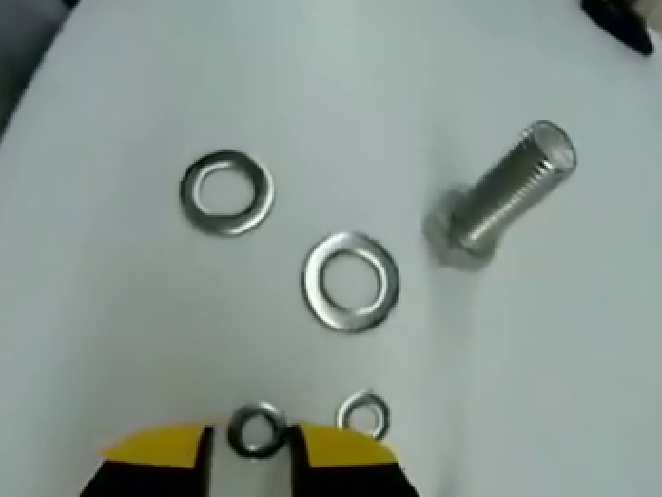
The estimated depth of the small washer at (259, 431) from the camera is 12.0 cm.
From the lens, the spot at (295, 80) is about 17.5 cm away.
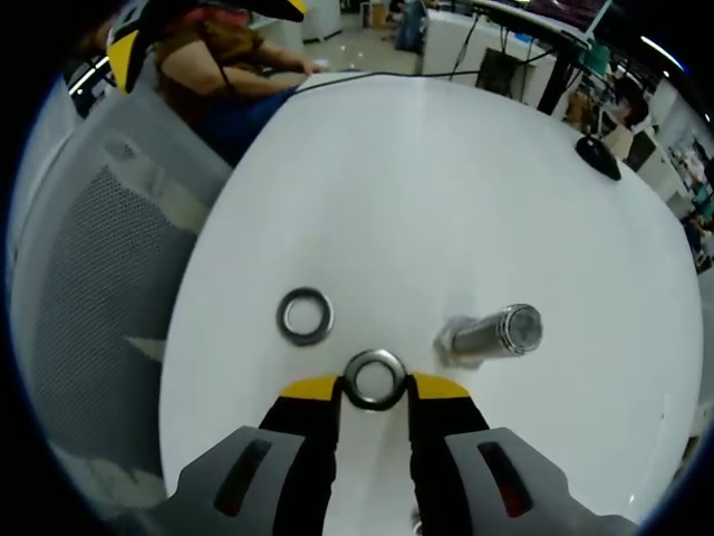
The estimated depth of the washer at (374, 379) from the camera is 12.2 cm.
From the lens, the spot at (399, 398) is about 11.5 cm away.
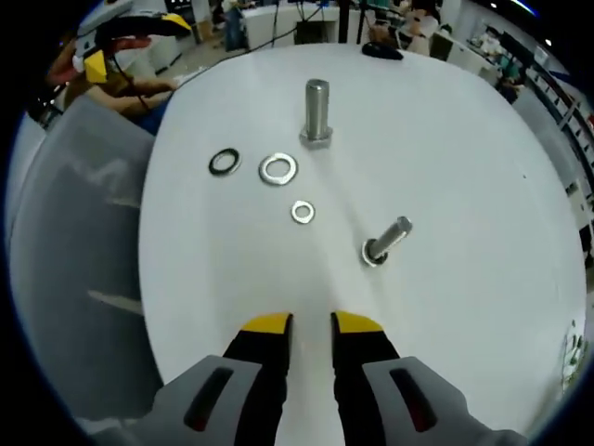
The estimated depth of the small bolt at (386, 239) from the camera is 10.4 cm.
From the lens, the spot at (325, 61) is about 27.1 cm away.
